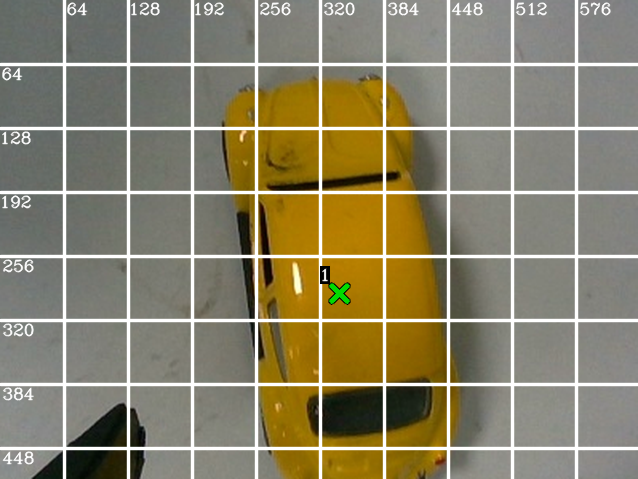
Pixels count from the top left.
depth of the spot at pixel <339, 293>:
13 cm.
